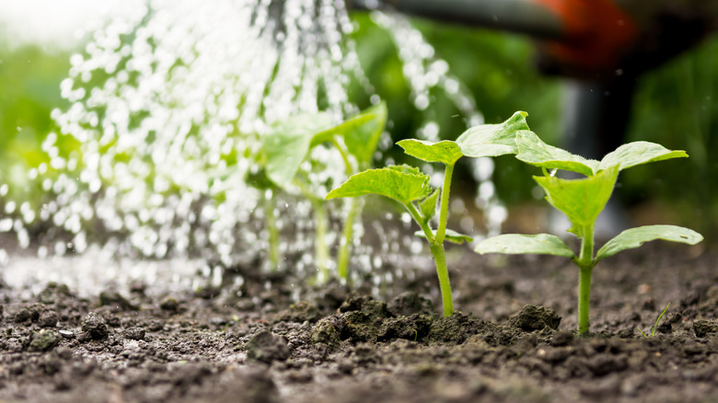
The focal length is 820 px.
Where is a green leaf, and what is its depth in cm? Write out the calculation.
Position in the image: (647, 236)
Opposite edges: (598, 249), (700, 234)
Span in the image = √((700 - 598)² + (249 - 234)²) = 103 px
Actual span ≈ 4.4 cm
Distance = focal length × actual span / span in the image = 820 × 4.4 / 103 = 35.0 cm
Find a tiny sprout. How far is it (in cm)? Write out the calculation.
Position in the image: (585, 208)
Opposite edges: (479, 252), (683, 151)
Span in the image = √((683 - 479)² + (252 - 151)²) = 228 px
Actual span ≈ 9.7 cm
Distance = focal length × actual span / span in the image = 820 × 9.7 / 228 = 34.9 cm
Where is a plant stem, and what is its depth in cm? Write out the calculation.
Position in the image: (348, 222)
Opposite edges: (335, 137), (346, 282)
Span in the image = √((346 - 335)² + (282 - 137)²) = 145 px
Actual span ≈ 9.3 cm
Distance = focal length × actual span / span in the image = 820 × 9.3 / 145 = 52.6 cm
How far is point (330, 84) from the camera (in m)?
0.681
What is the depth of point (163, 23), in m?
0.656
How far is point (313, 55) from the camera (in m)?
0.658
